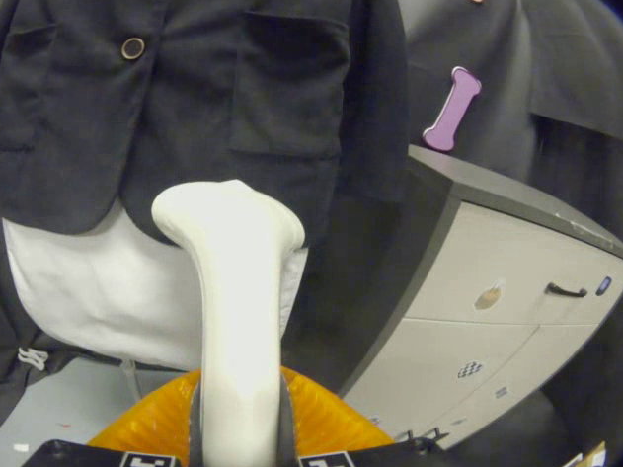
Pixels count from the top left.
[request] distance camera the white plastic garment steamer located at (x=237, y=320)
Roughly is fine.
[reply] 12 cm
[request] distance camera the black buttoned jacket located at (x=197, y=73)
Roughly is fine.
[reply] 22 cm
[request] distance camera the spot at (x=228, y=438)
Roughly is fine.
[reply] 8 cm
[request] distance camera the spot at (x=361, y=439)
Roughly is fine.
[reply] 8 cm
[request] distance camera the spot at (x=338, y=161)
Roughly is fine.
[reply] 29 cm
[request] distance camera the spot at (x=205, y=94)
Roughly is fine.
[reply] 23 cm
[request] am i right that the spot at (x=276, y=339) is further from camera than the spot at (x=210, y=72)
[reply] No
